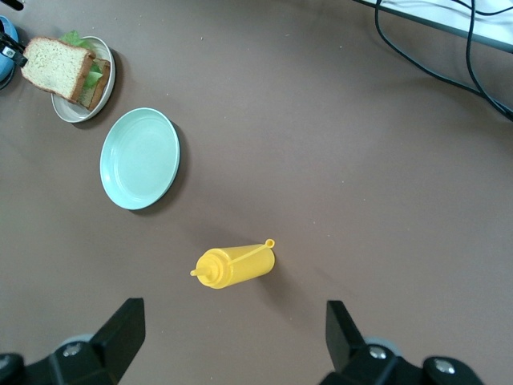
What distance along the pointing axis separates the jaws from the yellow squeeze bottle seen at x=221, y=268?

Estimated 18.7 cm.

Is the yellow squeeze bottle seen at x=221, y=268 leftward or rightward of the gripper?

The answer is left.

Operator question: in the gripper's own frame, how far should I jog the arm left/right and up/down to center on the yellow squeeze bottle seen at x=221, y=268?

Move 3.0 cm to the left and 4.7 cm down.

